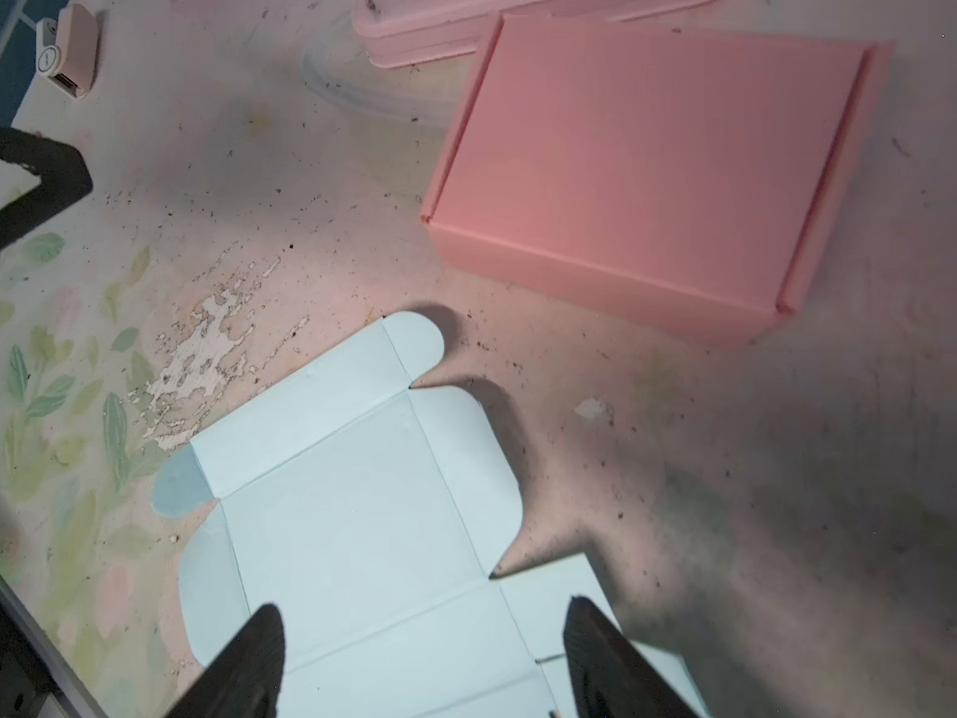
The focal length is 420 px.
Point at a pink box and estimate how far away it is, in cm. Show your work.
Location: (644, 172)
Edges: (466, 92), (839, 205)
Apparent size = √((839 − 466)² + (205 − 92)²) = 390 px
Real size ≈ 15.4 cm
Distance = focal length × real size / apparent size = 420 × 15.4 / 390 = 16.6 cm
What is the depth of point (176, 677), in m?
0.26
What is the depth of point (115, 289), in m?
0.32
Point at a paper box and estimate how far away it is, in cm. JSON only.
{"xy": [362, 525], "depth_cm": 23.2}
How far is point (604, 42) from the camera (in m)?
0.18
